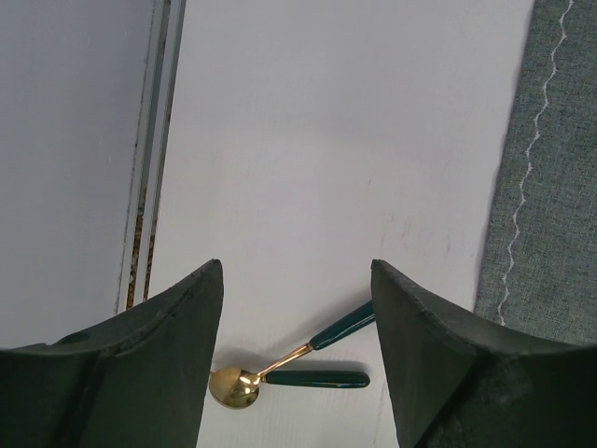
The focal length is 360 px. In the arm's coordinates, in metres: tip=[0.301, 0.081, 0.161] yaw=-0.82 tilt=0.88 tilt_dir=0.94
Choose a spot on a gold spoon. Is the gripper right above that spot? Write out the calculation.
Gold spoon: pixel (233, 385)
Going straight down, the gripper lands at: (340, 244)
Offset right in the picture: about -0.091 m
Offset up in the picture: about -0.120 m
Picture right, in the arm's axes = (cos(yaw), sin(yaw)) = (cos(-0.82), sin(-0.82)) = (0.682, -0.731)
Picture up, in the arm's axes = (-sin(yaw), cos(yaw)) = (0.731, 0.682)
Move = offset right * picture right + offset up * picture up = -0.091 * (0.682, -0.731) + (-0.120) * (0.731, 0.682) = (-0.150, -0.015) m
Target = tip + move = (0.301, 0.081) + (-0.150, -0.015) = (0.151, 0.066) m
Length of the move = sqrt((-0.150)^2 + (-0.015)^2) = 0.151 m
Lined up (within 0.02 m)? 0.151 >= 0.02, so no
